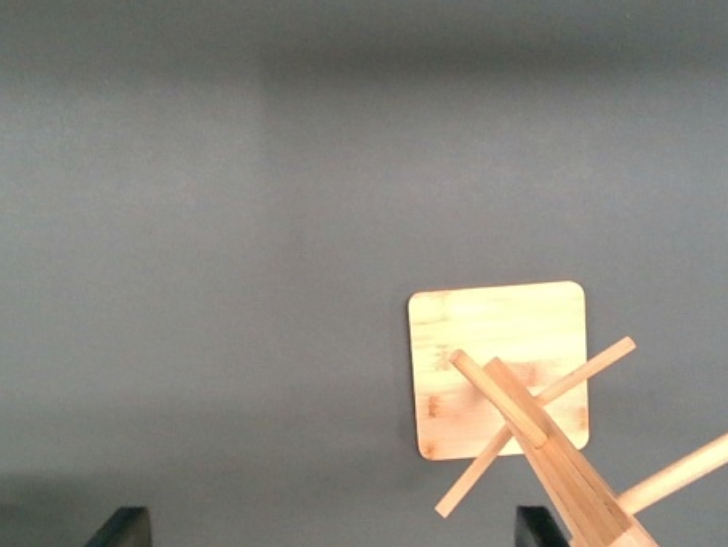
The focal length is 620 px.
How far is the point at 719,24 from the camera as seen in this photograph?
0.561 meters

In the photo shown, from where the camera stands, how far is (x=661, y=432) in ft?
1.922

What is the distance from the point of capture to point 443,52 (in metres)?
0.570

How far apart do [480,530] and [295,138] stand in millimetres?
417

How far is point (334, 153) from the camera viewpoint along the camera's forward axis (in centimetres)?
57.9

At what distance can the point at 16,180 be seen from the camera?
1.934 ft

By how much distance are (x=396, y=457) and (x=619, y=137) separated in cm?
36.4

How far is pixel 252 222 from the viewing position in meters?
0.585

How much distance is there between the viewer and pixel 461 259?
58.1cm

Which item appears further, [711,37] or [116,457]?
[116,457]

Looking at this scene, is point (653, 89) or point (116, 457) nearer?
point (653, 89)

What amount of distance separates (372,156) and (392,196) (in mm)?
41

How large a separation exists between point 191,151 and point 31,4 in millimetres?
198

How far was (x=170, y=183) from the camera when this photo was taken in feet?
1.919

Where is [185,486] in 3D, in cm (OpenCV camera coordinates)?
(-17.7, 21.2, 60.2)

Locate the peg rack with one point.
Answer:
(536, 401)

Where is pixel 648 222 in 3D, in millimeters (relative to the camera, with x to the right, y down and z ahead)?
(262, -47, 574)
